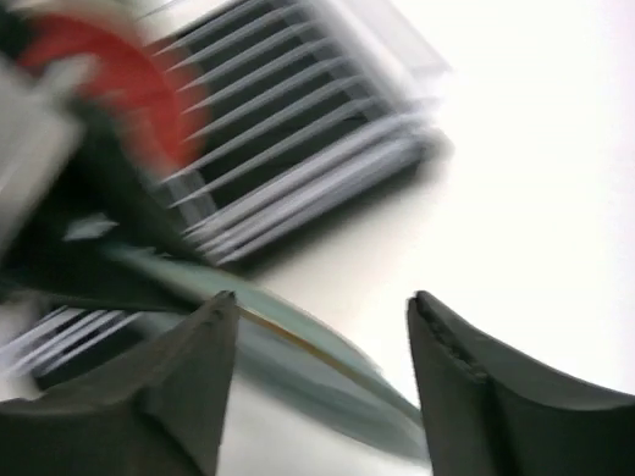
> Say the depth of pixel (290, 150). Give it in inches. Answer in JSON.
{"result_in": 17.3}
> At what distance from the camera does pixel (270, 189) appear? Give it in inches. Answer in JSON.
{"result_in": 16.9}
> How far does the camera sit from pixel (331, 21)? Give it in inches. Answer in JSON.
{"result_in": 20.2}
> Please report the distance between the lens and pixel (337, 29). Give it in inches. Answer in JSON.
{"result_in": 19.5}
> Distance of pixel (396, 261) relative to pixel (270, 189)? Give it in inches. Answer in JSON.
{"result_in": 5.2}
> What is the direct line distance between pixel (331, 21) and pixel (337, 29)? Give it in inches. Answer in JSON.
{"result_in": 1.0}
